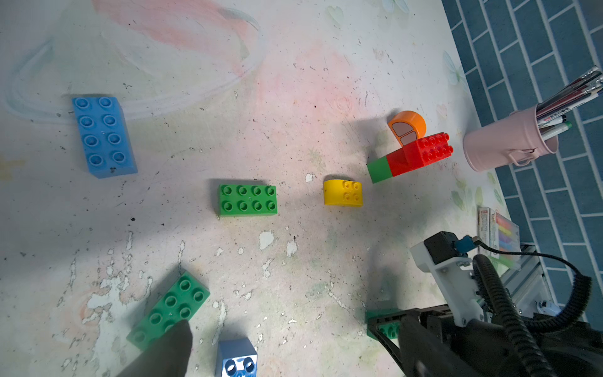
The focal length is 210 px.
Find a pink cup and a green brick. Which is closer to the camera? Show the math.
Pink cup: at (509, 142), depth: about 42.2 cm
Green brick: at (187, 295), depth: about 19.6 cm
Depths: 19.6 < 42.2
Closer to the camera: green brick
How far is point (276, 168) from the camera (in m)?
0.275
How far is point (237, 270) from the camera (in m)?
0.237
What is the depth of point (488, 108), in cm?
58.1
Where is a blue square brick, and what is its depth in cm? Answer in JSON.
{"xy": [99, 114], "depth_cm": 18.9}
